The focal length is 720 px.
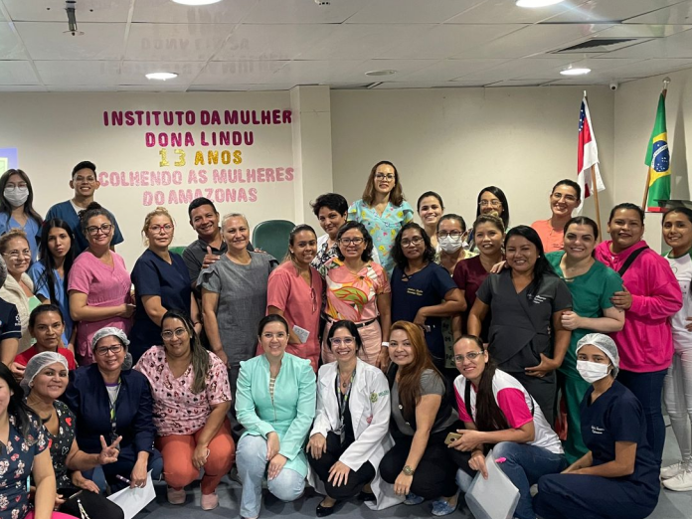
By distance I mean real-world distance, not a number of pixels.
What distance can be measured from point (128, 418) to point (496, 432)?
1.73m

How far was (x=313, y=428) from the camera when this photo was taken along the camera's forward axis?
3583 millimetres

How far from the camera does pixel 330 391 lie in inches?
141

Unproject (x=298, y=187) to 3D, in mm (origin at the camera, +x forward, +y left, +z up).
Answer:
(7562, 504, 759)

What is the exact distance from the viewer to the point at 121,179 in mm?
7127

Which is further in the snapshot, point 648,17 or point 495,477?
point 648,17

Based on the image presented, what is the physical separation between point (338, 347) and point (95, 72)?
11.6ft

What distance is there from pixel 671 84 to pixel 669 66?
0.49 metres

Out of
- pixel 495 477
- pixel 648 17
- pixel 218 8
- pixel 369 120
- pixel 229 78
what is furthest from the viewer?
pixel 369 120

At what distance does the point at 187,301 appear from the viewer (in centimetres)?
386

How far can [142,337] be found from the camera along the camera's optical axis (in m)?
3.82

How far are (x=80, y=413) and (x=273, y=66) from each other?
140 inches

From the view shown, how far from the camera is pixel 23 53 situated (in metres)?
4.75

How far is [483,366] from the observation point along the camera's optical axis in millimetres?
3353

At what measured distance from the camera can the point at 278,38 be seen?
4.74 m

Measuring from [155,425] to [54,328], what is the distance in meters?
0.72

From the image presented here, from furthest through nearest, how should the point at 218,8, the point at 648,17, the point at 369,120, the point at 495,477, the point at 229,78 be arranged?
1. the point at 369,120
2. the point at 229,78
3. the point at 648,17
4. the point at 218,8
5. the point at 495,477

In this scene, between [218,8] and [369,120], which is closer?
[218,8]

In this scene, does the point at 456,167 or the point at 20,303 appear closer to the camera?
the point at 20,303

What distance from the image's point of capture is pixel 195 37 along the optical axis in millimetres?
4510

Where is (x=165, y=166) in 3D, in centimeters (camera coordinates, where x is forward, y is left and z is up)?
(726, 186, 96)

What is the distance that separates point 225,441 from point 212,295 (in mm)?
759

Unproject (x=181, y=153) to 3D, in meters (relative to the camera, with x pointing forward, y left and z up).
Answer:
(7.30, 1.70, 1.09)
